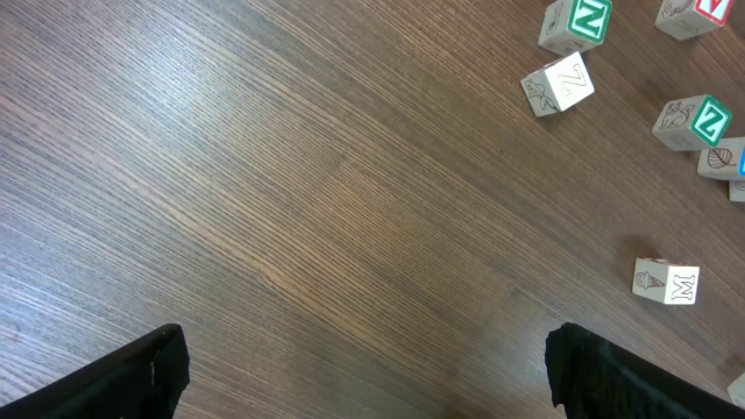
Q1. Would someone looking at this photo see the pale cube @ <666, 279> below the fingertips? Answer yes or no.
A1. No.

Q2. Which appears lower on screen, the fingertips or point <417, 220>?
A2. The fingertips.

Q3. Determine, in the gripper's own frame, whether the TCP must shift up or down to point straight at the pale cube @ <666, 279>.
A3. Down.

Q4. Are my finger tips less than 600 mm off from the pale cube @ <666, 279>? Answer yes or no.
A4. Yes.

